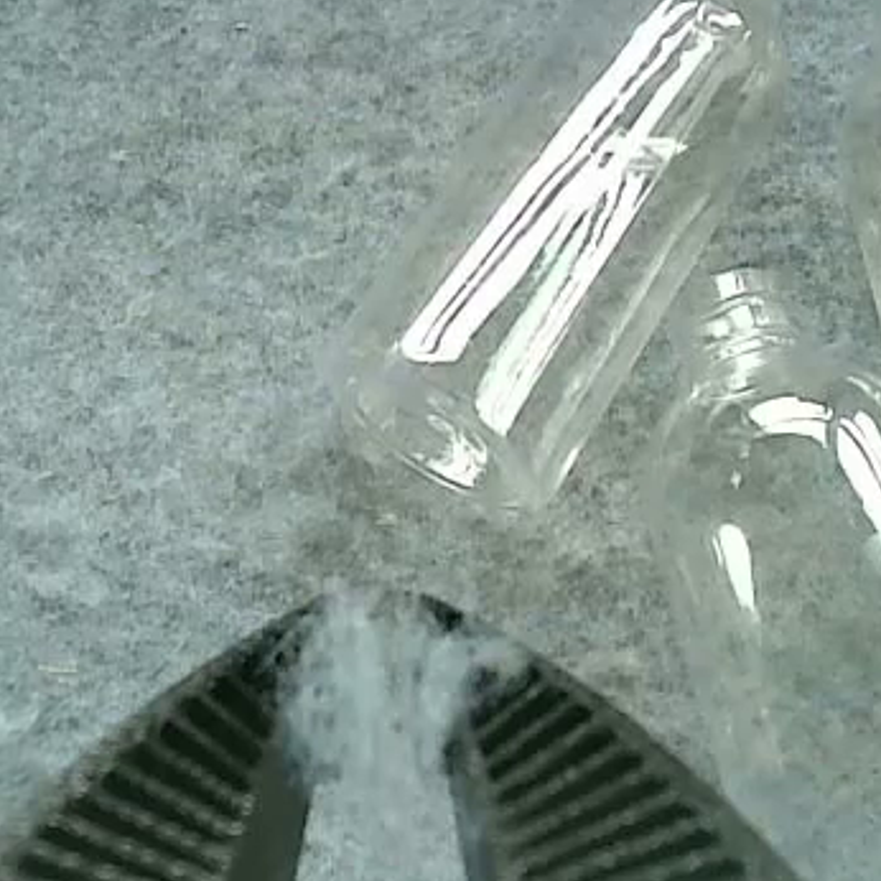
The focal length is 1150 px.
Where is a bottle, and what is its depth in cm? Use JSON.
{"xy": [655, 105], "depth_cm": 18.3}
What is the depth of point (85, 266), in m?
0.216
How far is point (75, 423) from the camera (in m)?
0.205
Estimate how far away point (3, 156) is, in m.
0.226
